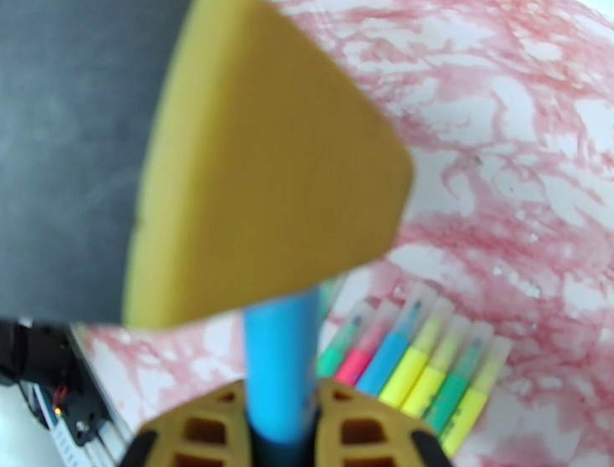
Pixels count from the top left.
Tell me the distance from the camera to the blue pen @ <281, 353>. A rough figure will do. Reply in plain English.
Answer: About 6 centimetres from the camera.
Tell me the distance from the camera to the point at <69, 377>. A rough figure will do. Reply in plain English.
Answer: About 28 centimetres from the camera.
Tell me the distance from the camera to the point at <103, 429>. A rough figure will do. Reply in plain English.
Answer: About 25 centimetres from the camera.
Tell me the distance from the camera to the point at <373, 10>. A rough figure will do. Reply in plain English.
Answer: About 37 centimetres from the camera.
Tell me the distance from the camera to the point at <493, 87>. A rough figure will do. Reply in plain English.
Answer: About 26 centimetres from the camera.
